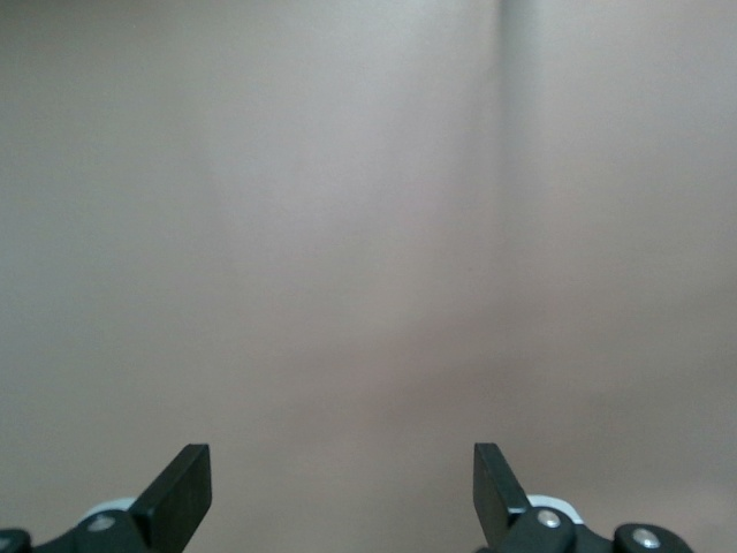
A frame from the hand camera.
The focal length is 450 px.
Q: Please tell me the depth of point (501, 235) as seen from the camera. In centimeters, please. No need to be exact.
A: Depth: 52 centimeters.
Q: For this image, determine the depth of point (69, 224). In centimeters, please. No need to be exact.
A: It's about 51 centimeters away.
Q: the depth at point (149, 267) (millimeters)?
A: Depth: 523 millimeters.
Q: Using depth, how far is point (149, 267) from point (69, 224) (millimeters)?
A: Just about 103 millimeters.
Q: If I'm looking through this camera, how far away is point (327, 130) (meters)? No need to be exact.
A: 0.51 meters, roughly.
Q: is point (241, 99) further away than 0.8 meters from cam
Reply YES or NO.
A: NO
